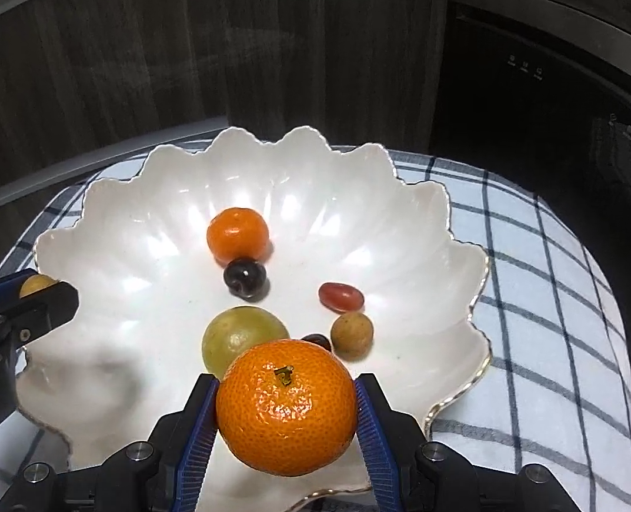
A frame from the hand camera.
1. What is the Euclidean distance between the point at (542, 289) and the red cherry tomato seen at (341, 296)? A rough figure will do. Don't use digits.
One hundred seventy millimetres
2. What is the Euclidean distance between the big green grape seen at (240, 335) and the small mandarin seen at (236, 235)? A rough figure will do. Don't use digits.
Ninety-two millimetres
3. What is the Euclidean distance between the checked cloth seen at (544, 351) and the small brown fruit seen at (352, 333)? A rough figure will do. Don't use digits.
One hundred forty-six millimetres
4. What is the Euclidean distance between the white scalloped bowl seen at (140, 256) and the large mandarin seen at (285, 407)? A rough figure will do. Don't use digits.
Two hundred fifteen millimetres
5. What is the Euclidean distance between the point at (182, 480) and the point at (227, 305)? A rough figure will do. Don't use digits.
One hundred seventy-seven millimetres
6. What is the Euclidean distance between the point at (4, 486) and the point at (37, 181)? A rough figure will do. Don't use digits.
Five hundred sixty-seven millimetres
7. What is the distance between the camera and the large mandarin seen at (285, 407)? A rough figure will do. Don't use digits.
Ninety-two millimetres
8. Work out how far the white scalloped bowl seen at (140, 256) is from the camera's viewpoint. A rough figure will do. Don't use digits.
Two hundred fifty-nine millimetres
